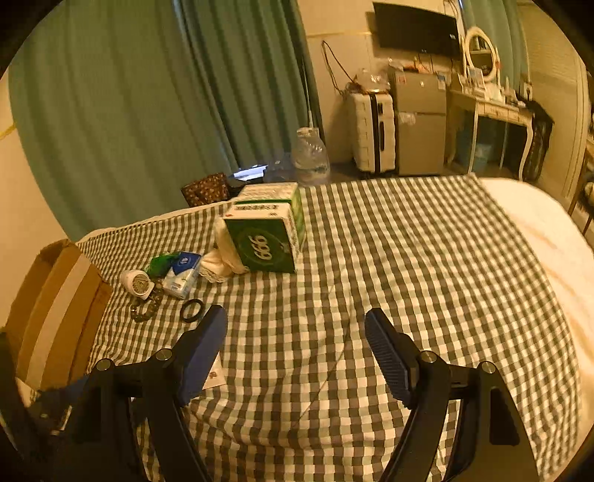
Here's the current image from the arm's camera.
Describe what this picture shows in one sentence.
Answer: A two-fingered gripper is over a bed with a checkered cover holding a green and white box and some small items, in a room with green curtains, a suitcase, a small fridge and a dressing table.
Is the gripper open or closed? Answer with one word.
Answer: Open
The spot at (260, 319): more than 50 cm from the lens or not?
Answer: no
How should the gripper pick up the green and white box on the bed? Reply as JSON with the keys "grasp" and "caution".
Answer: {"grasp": "close the fingers on two opposite sides of the box", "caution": "grip gently so the box isn't crushed, and avoid catching the cloth under it"}
